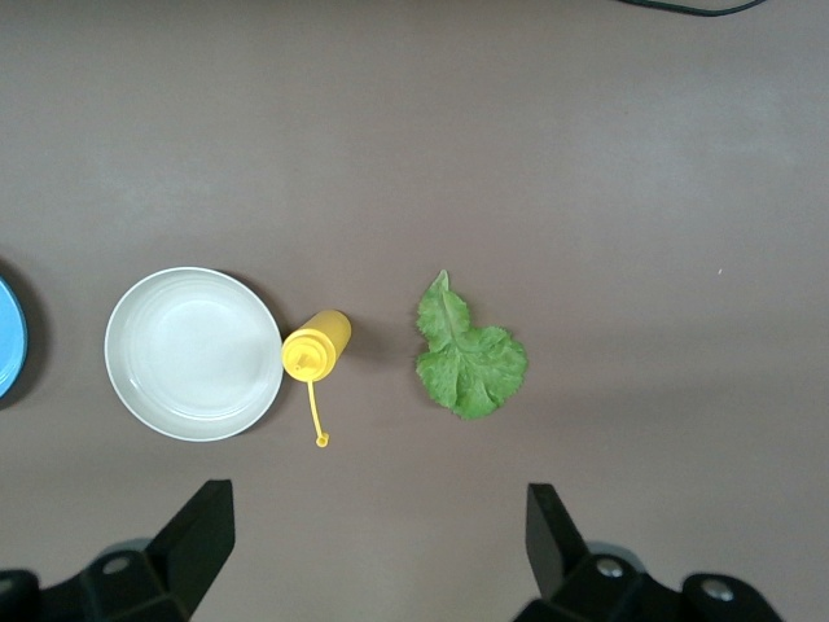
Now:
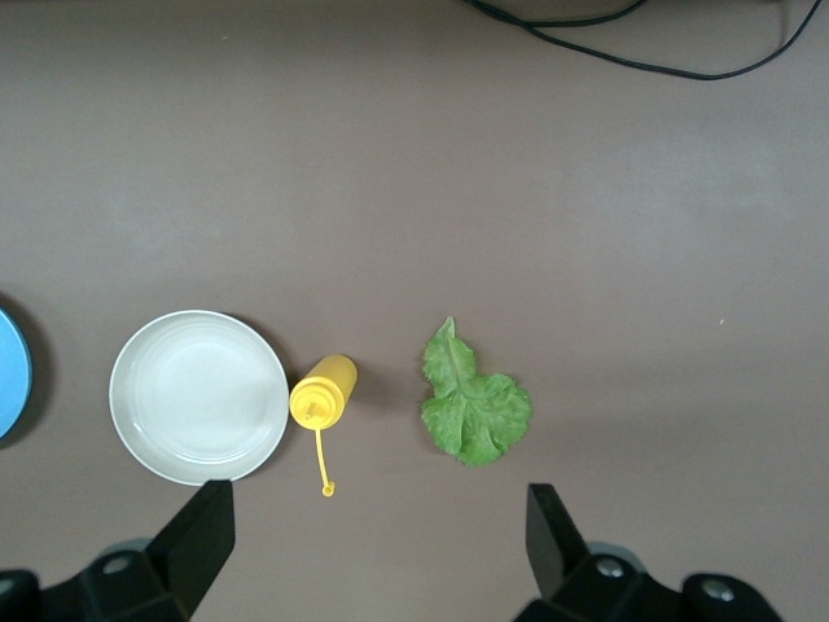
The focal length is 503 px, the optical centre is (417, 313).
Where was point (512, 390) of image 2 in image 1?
[507, 343]
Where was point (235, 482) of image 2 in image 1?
[233, 438]
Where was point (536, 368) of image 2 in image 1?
[531, 321]
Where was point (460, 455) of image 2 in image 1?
[455, 408]
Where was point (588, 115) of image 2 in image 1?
[584, 58]
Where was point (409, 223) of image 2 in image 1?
[401, 174]
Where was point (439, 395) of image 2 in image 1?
[434, 349]
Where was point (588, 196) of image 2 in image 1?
[584, 143]
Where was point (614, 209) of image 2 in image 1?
[611, 156]
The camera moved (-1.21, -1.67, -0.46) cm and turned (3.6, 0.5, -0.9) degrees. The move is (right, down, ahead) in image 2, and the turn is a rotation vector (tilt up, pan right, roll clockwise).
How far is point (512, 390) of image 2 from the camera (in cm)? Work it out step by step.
Same point in image 1: (507, 343)
Lens distortion: small
Corrected for the turn = (507, 343) rotated by (-3.6, -0.5, 0.9) degrees = (502, 376)
Parallax in y = 376 − 390 = -14 px
Pixels from centre = 376 − 313 = 63 px
Depth = (focal length × move down − pixels from centre × move ahead) ÷ parallax = (503 × (-1.67) − 63 × (-0.46)) ÷ (-14) = (-840.01 − (-28.98)) ÷ (-14) = -811.03 ÷ (-14) = 57.9 cm
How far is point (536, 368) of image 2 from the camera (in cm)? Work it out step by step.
Same point in image 1: (531, 321)
Lens distortion: small
Corrected for the turn = (531, 321) rotated by (-3.6, -0.5, 0.9) degrees = (526, 354)
Parallax in y = 354 − 368 = -14 px
Pixels from centre = 354 − 313 = 41 px
Depth = (focal length × move down − pixels from centre × move ahead) ÷ parallax = (503 × (-1.67) − 41 × (-0.46)) ÷ (-14) = (-840.01 − (-18.86)) ÷ (-14) = -821.15 ÷ (-14) = 58.7 cm
